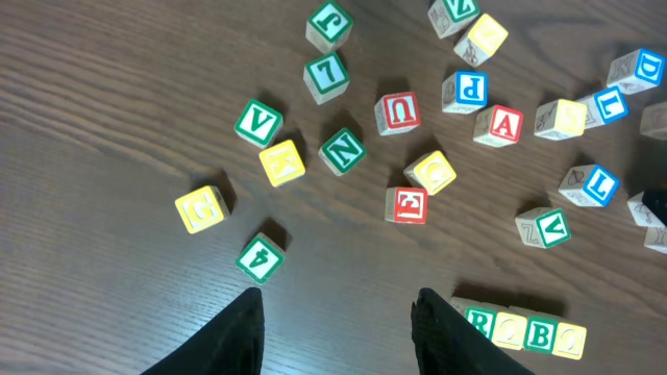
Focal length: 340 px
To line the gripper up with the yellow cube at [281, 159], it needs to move 44 millimeters left.
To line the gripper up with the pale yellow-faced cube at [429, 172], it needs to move 82 millimeters right.
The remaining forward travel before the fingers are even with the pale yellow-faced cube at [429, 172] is 200 millimeters.
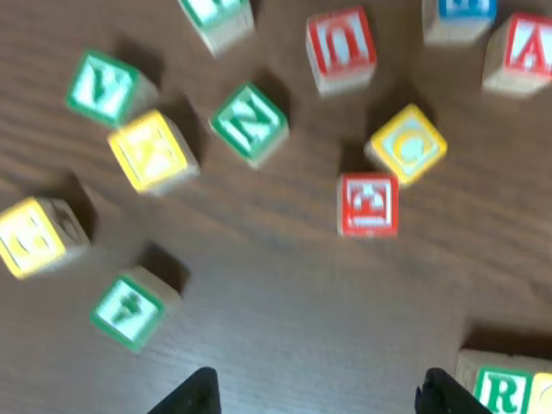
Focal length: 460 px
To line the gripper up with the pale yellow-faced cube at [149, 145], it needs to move 83 millimeters left.
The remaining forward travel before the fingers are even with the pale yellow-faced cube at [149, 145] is 152 millimeters.
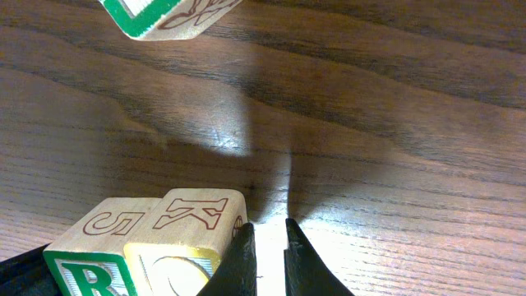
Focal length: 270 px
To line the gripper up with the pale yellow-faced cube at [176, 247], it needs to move 23 millimeters left.
